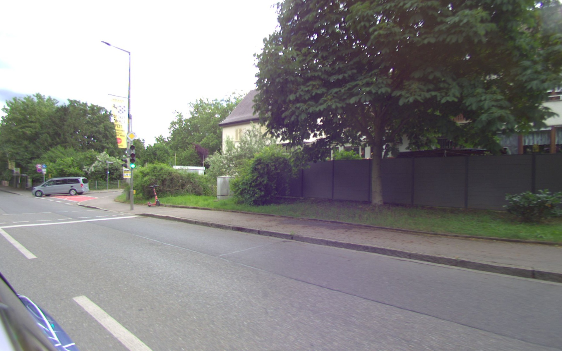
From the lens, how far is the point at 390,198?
481 inches

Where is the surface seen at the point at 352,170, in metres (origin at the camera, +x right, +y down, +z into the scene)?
(3.49, -0.17, 13.39)

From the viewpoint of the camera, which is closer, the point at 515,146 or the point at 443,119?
the point at 443,119

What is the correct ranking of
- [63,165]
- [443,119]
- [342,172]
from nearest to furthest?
1. [443,119]
2. [342,172]
3. [63,165]

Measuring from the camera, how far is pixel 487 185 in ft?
32.9

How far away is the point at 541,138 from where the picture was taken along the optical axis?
14636 mm

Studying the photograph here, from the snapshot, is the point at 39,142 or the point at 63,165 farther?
the point at 39,142

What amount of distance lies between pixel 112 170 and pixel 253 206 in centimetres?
3193

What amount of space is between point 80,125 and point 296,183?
46.2m

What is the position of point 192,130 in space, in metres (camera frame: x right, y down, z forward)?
(-21.93, -10.99, 75.68)

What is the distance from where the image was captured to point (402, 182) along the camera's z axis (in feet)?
39.1

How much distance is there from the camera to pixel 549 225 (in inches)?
294

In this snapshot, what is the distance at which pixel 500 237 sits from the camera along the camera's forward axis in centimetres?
675

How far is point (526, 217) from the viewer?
8.27 meters

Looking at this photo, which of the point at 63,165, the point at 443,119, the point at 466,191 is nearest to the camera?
the point at 443,119

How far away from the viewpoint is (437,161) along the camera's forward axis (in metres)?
11.1

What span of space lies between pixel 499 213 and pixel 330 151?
6124mm

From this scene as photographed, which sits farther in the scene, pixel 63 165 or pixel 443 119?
pixel 63 165

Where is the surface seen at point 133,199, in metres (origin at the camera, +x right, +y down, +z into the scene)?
(-10.74, 1.84, 21.89)

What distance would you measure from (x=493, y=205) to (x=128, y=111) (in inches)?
891

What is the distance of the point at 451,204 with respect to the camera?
10727 mm

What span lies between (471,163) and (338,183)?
534cm

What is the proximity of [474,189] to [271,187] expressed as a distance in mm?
8527
